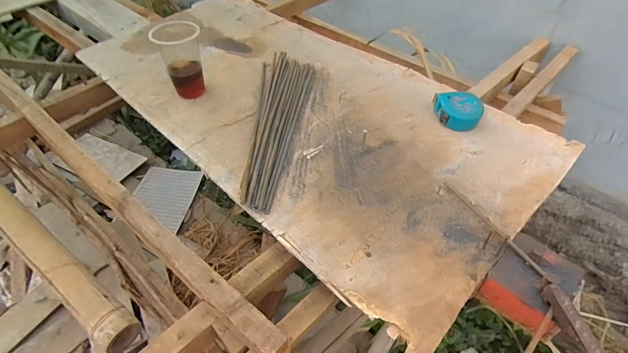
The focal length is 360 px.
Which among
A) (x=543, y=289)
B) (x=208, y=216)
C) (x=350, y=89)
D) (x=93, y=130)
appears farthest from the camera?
(x=93, y=130)

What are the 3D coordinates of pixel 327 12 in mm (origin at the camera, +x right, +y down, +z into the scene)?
(58, -730, 1589)

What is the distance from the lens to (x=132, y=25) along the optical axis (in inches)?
40.68

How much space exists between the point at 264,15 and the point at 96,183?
2.237 ft

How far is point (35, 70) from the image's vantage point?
1.885m

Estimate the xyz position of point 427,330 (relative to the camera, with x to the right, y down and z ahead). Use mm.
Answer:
(137, 187, 434)

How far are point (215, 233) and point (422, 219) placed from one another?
1.288m

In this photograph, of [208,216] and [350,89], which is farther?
[208,216]

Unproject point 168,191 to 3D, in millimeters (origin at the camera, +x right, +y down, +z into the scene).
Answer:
(-741, 78, 1822)

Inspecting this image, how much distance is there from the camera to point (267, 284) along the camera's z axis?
21.98 inches

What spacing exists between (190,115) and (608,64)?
3.776ft

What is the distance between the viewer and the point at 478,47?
1.277m

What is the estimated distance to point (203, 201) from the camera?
181.6 centimetres

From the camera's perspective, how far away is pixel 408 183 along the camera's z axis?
59.1 cm

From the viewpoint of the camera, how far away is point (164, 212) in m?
1.686

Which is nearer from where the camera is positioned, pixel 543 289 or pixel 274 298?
pixel 543 289

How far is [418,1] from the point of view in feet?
4.267

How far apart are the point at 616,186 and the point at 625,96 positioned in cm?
34.1

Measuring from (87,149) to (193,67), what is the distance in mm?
1567

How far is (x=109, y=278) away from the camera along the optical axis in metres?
1.344

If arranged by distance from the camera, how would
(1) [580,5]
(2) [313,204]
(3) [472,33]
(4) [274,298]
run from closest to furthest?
(2) [313,204] < (4) [274,298] < (1) [580,5] < (3) [472,33]

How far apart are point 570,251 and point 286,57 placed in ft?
4.153

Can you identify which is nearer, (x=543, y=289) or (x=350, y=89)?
(x=543, y=289)
